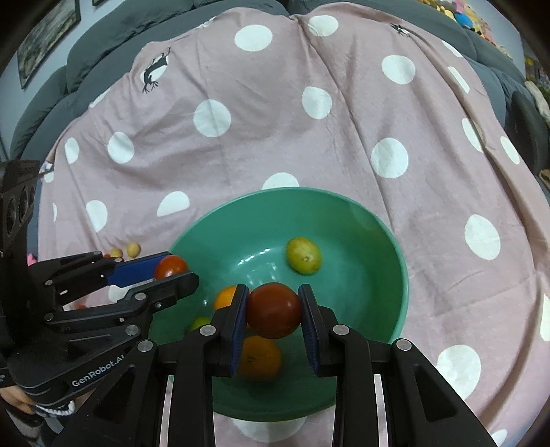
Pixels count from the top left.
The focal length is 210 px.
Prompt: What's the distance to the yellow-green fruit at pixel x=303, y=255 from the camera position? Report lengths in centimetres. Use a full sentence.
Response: Seen from the camera, the yellow-green fruit at pixel x=303, y=255 lies at a depth of 21.6 centimetres.

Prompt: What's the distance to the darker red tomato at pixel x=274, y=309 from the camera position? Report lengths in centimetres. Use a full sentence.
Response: Seen from the camera, the darker red tomato at pixel x=274, y=309 lies at a depth of 10.1 centimetres.

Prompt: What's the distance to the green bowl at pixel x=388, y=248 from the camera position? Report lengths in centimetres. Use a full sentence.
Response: Seen from the camera, the green bowl at pixel x=388, y=248 lies at a depth of 14.6 centimetres.

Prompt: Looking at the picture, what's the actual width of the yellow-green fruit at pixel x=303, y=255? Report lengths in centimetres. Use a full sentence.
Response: The yellow-green fruit at pixel x=303, y=255 measures 3.9 centimetres across.

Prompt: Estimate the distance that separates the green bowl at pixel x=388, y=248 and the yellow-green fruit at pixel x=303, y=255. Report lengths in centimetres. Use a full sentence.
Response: As the crow flies, the green bowl at pixel x=388, y=248 to the yellow-green fruit at pixel x=303, y=255 is 9.1 centimetres.

